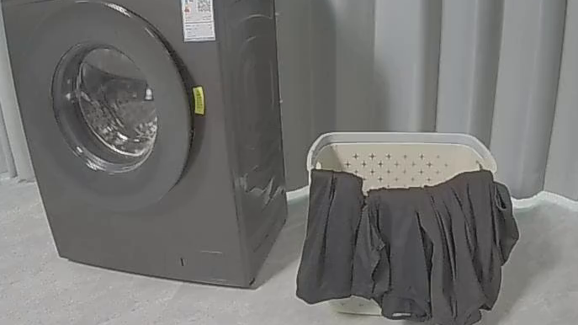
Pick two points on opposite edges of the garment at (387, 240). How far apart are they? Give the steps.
True size ≈ 40.3 cm
Edges: (306, 229), (507, 257)
Apparent size = √((507 − 306)² + (257 − 229)²) = 203 px
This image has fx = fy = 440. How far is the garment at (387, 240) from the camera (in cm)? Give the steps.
Distance = focal length × true size ÷ apparent size = 440 × 40.3 ÷ 203 = 87.3 cm
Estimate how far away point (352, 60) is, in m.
1.35
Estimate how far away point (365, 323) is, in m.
0.93
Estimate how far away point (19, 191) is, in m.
1.57
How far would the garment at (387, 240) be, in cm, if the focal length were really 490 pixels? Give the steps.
Distance = focal length × true size ÷ apparent size = 490 × 40.3 ÷ 203 = 97.3 cm
